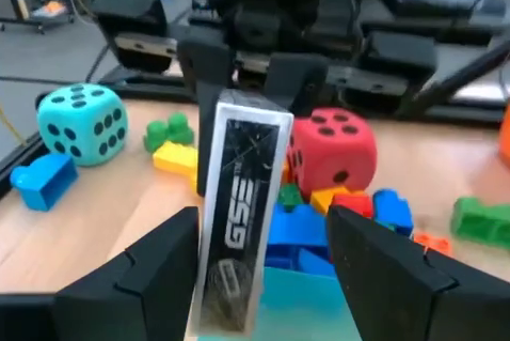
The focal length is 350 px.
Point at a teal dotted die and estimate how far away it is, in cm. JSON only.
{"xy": [82, 121], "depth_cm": 39.8}
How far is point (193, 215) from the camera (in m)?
0.098
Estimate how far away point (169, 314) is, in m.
0.074
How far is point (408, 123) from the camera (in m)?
0.522
